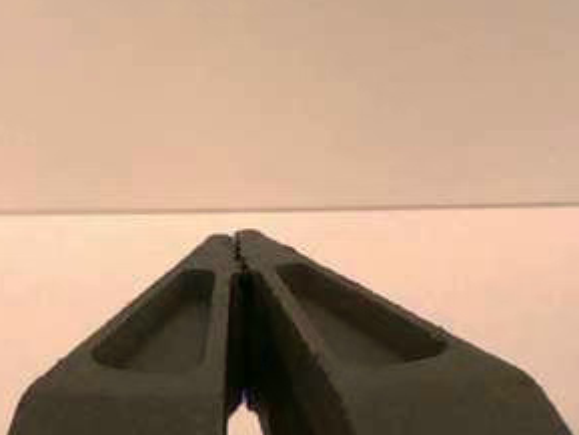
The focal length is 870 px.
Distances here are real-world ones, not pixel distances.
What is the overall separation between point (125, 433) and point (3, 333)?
580 millimetres

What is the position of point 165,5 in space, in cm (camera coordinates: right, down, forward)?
(-9.3, -15.9, 63.2)

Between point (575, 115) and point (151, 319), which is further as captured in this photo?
point (575, 115)

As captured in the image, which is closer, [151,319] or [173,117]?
[151,319]

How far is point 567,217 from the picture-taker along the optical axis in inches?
30.61

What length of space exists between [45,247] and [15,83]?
136 mm

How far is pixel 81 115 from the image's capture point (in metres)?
0.681

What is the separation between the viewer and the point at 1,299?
25.41 inches

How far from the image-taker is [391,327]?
102 mm

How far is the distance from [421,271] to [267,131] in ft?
0.538

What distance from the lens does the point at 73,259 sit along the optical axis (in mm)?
686

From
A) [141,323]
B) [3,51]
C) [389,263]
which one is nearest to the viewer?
[141,323]

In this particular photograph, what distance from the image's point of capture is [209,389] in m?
0.086

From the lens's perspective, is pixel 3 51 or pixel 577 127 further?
pixel 577 127

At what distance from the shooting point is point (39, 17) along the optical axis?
0.624 meters

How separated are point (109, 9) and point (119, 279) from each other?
20.9cm

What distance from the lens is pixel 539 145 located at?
0.753 metres

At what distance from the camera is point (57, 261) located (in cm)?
68.4

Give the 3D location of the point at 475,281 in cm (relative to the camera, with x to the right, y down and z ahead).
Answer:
(14.1, 4.7, 70.5)

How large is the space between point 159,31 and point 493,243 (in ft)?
1.059

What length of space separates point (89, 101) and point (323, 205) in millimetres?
223

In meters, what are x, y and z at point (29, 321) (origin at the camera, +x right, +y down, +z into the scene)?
(-0.192, 0.077, 0.631)

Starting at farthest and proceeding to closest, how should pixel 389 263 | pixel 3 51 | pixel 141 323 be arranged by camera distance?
pixel 389 263 → pixel 3 51 → pixel 141 323
